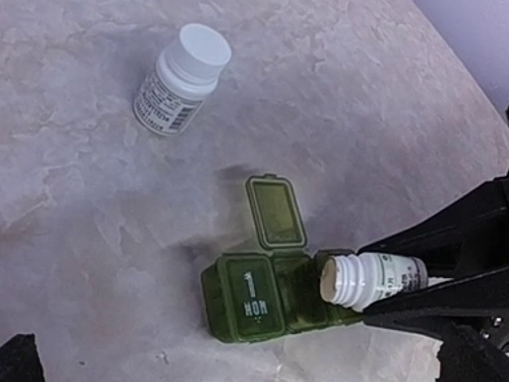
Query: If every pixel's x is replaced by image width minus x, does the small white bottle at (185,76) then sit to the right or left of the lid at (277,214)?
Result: right
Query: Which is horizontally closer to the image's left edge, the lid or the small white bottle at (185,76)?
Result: the small white bottle
